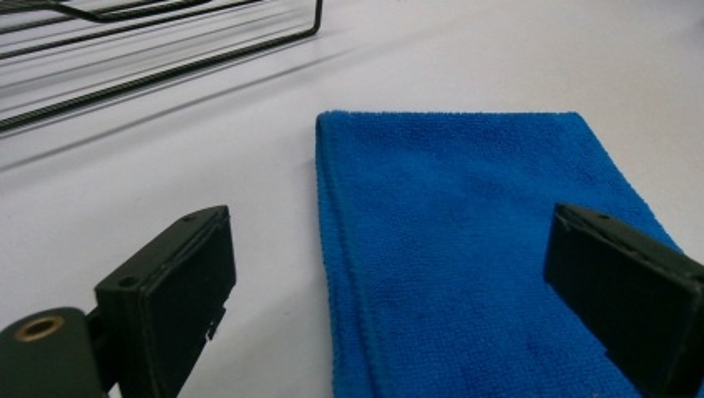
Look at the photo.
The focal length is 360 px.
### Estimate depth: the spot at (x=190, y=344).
71 mm

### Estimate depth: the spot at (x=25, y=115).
172 mm

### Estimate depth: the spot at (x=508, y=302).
135 mm

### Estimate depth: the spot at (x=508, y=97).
226 mm

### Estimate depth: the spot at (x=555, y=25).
291 mm

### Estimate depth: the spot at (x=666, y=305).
63 mm

